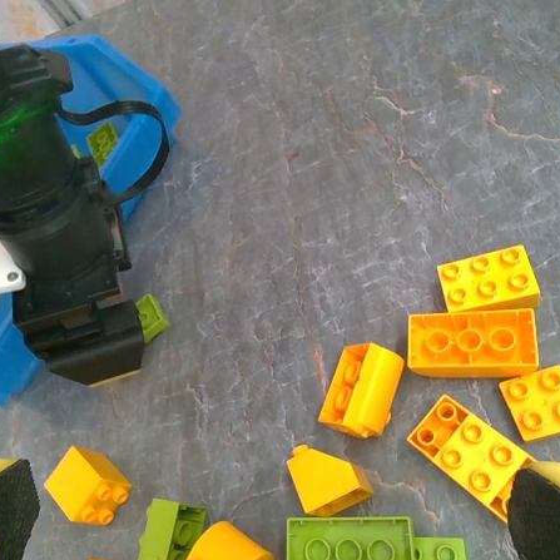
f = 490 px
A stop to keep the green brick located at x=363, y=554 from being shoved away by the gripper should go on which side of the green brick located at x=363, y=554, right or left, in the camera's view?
Right
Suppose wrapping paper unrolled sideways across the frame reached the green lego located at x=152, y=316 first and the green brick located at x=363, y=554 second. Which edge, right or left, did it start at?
Left
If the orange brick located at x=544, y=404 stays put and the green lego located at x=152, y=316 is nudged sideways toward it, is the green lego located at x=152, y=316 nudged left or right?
Right
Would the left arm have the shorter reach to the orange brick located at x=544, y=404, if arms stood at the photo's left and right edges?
No
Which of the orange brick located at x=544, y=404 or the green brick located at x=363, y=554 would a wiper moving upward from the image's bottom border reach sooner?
The green brick
